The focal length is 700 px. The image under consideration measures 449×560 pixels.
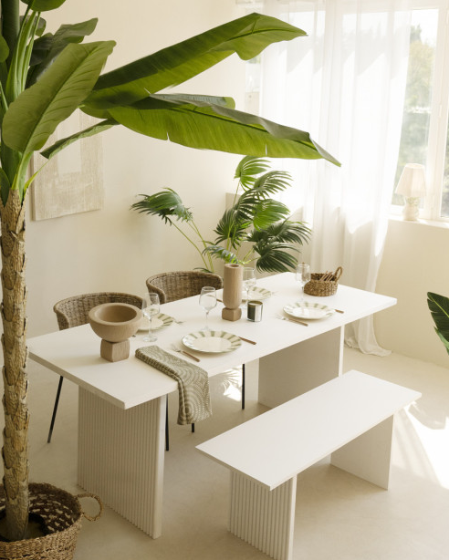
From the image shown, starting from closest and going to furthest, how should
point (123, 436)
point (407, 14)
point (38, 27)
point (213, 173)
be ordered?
point (38, 27) → point (123, 436) → point (407, 14) → point (213, 173)

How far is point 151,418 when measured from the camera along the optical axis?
295cm

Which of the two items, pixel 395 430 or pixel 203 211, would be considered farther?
pixel 203 211

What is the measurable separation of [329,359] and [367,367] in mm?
1094

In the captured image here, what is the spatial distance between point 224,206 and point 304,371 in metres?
2.32

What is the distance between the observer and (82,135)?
2.45 meters

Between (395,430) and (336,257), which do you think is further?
(336,257)

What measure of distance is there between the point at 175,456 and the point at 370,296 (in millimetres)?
1379

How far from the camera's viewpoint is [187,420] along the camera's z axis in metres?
2.81

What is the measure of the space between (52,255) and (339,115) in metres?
2.31

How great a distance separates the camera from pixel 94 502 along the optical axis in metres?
3.36

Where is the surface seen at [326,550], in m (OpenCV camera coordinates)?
(0.43, 1.14, 3.03)

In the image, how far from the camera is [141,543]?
9.94ft

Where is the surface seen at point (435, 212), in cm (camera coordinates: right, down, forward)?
(154, -50, 513)

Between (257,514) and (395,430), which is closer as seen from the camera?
(257,514)

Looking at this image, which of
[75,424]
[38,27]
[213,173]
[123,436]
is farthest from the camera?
[213,173]

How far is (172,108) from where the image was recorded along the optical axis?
2.25 m

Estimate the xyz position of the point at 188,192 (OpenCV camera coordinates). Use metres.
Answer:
(-0.30, -0.71, 5.70)

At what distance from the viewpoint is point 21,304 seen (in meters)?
2.41

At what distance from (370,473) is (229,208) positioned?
3035mm

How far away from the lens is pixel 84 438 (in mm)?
3368

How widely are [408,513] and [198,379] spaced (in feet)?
4.14

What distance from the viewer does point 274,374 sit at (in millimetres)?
4272
